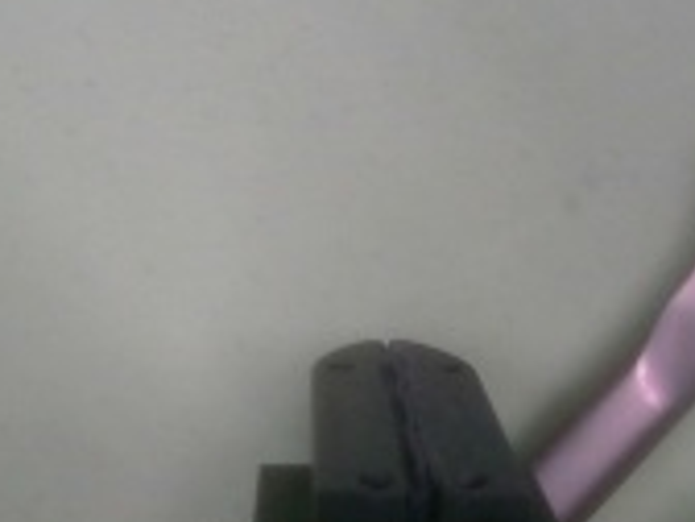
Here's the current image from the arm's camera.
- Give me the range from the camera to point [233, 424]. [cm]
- Approx. 11.2 cm.
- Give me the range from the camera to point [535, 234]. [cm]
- Approx. 11.6 cm.
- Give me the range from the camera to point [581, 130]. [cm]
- Approx. 11.7 cm.
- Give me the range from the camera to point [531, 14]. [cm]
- Approx. 11.8 cm.
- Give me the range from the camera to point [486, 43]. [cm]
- Approx. 11.8 cm.
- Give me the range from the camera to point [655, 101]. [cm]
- Approx. 11.8 cm.
